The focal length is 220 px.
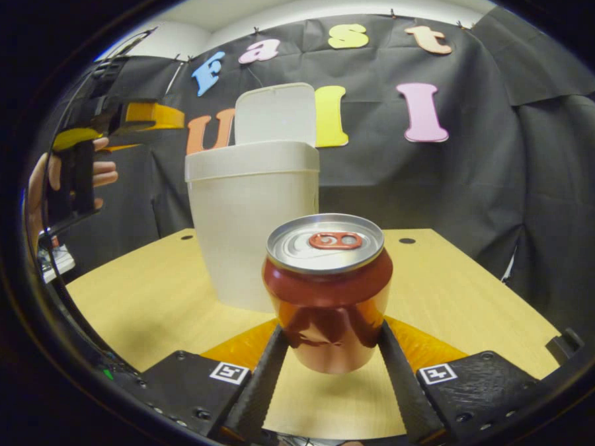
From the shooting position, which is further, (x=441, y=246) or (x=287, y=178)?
(x=441, y=246)

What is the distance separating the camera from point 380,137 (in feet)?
2.15

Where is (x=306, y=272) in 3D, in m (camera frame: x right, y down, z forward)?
(0.003, 0.022, 0.079)

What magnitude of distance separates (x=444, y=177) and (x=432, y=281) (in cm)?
47.9

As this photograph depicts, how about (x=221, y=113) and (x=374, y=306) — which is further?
(x=221, y=113)

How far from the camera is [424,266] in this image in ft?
1.40

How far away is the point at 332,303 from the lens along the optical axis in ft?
0.26

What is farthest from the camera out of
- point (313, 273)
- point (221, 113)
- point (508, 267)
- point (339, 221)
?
point (221, 113)

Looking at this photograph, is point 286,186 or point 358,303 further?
point 286,186

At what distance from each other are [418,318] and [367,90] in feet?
2.79

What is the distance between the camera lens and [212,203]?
1.003 feet

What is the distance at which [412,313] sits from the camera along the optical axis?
0.913ft

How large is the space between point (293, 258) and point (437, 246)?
608mm

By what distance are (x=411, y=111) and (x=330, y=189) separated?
0.46 metres

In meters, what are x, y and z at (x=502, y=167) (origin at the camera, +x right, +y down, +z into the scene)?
(0.738, -0.250, 0.474)

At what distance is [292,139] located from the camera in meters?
0.44

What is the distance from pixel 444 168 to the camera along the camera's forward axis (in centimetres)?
59.4

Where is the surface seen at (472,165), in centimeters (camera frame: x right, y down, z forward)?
(61.9, -25.0, 54.2)

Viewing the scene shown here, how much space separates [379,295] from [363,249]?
0.99 inches

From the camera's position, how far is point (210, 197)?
0.30 m

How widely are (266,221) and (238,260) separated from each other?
3.59 inches

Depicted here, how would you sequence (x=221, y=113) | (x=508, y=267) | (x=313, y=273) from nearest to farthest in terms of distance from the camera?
(x=313, y=273)
(x=508, y=267)
(x=221, y=113)

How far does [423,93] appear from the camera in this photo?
1.755ft
